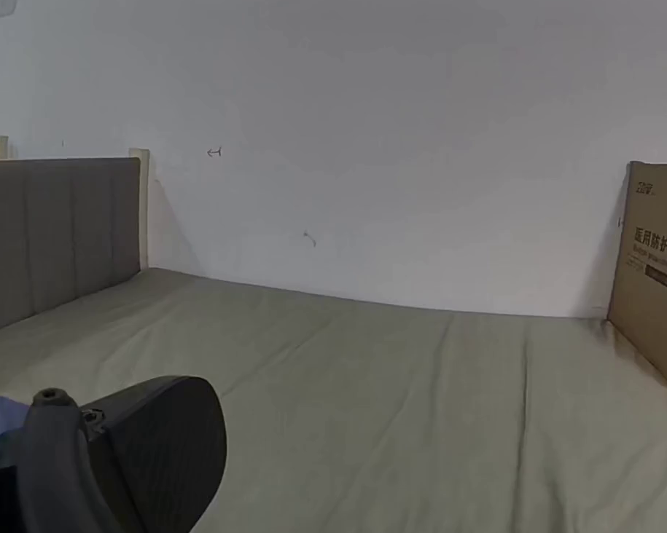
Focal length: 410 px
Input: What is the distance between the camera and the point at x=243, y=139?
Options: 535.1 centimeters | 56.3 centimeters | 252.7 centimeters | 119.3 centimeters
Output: 119.3 centimeters
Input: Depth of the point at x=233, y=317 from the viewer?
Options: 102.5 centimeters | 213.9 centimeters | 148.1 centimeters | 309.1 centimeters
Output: 102.5 centimeters
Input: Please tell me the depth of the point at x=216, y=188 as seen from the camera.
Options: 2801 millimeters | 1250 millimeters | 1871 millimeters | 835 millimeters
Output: 1250 millimeters
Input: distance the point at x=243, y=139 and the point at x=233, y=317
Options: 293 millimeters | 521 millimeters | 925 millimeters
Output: 521 millimeters
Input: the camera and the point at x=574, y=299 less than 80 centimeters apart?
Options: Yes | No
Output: No
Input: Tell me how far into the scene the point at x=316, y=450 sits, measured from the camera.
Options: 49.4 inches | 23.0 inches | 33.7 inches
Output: 23.0 inches
